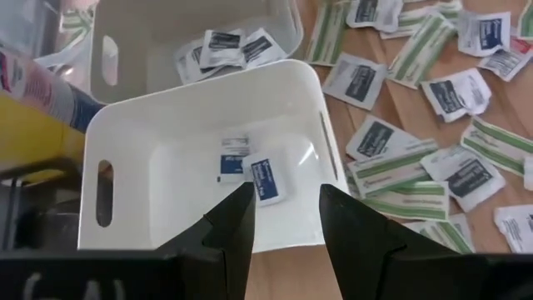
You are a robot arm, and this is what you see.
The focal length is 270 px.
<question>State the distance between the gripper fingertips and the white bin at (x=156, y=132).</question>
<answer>20.8 cm.</answer>
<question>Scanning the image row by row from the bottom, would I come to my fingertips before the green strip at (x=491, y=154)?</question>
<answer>Yes.</answer>
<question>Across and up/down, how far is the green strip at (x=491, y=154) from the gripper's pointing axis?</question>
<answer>Right 18.5 cm; down 2.6 cm.</answer>
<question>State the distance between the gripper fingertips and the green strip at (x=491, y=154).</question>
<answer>22.4 cm.</answer>
